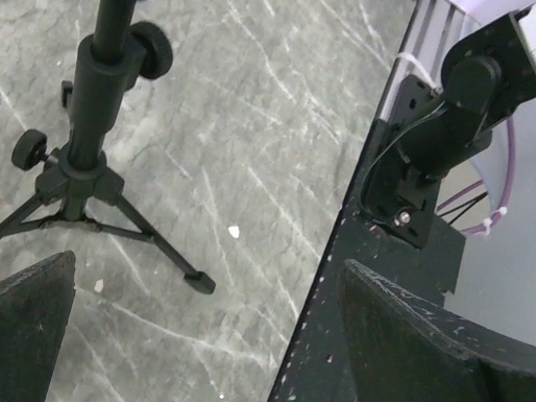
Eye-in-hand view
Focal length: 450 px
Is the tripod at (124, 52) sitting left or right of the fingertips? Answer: left
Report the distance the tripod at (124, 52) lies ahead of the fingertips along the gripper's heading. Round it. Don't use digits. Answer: six centimetres
